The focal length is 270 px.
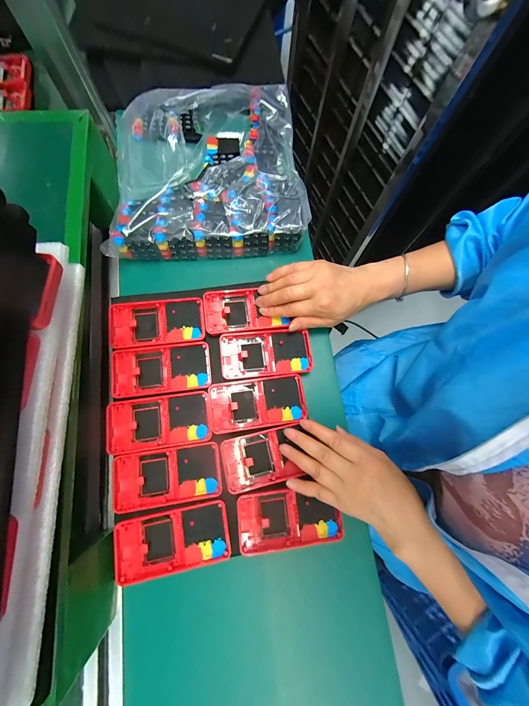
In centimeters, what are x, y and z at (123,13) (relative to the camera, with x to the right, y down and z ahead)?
(-25.3, -61.0, 47.9)

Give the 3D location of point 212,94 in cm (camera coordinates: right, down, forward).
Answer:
(-7.6, -37.7, 38.9)

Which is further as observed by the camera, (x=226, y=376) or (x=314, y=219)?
(x=314, y=219)

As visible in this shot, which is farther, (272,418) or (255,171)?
(255,171)

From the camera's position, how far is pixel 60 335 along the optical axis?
0.223 meters

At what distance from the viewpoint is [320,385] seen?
410mm

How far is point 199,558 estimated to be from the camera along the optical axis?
11.88 inches

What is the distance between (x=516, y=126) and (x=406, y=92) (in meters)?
0.235

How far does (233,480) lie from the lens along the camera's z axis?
12.65 inches

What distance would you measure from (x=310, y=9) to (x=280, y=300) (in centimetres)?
67.3

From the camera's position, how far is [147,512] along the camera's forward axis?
305 mm

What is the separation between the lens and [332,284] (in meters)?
0.338

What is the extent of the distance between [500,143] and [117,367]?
80.0 cm

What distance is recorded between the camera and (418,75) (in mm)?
412

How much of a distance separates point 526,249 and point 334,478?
279 mm

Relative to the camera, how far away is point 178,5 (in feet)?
1.732

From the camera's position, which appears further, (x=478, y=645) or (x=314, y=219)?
(x=314, y=219)

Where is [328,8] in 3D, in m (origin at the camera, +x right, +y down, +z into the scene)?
(0.125, -0.668, 0.517)

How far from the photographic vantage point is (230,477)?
1.058 feet

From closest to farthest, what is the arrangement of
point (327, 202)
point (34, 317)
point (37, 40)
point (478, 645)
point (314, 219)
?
point (34, 317) < point (478, 645) < point (37, 40) < point (327, 202) < point (314, 219)

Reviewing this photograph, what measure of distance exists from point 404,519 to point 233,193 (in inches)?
18.64

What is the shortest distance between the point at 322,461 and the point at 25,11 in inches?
24.08

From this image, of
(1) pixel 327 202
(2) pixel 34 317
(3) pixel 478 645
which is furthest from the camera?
(1) pixel 327 202
